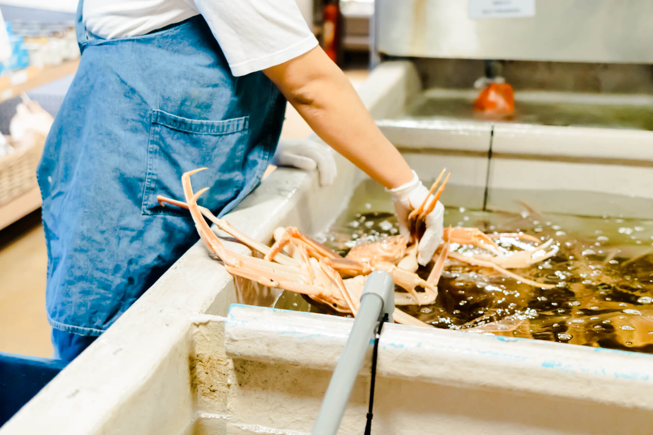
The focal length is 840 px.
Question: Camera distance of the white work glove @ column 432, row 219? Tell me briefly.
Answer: Estimated at 1.58 m.

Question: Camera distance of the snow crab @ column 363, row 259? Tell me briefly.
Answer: Estimated at 1.51 m.

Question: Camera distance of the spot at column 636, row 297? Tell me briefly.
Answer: Estimated at 1.50 m.

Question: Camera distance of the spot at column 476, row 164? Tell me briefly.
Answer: Estimated at 2.13 m.

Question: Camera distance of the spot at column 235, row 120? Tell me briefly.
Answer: Estimated at 1.44 m.

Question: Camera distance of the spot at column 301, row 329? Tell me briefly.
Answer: Estimated at 1.13 m.

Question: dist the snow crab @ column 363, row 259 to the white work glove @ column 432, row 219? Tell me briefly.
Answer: ~0.17 m

